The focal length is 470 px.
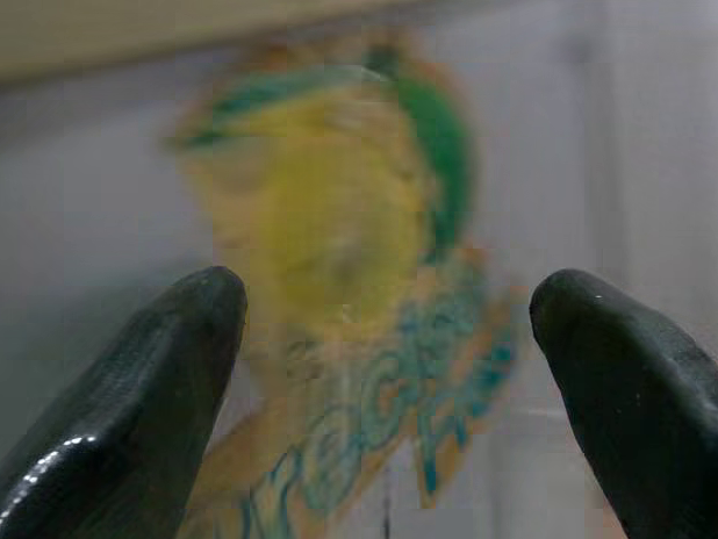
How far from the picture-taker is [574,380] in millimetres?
88

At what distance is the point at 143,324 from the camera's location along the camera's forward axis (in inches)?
2.82

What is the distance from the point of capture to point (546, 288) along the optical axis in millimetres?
99

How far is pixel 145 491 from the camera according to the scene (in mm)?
65

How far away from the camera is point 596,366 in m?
0.079

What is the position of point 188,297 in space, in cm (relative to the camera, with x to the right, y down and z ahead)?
(-2.9, 0.5, 8.1)

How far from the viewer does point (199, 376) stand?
0.076 metres

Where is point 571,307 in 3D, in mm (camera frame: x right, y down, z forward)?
(40, 7, 89)

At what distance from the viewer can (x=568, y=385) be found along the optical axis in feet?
0.296

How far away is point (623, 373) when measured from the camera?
0.071 m

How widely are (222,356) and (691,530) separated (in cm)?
7.6

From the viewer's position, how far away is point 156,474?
0.066 meters

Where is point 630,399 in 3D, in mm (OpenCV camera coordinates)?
(40, 19, 70)

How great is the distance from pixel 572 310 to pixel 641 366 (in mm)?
22

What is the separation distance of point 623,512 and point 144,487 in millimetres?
73

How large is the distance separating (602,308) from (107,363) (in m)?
0.077

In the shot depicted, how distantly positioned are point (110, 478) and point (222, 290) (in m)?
0.039
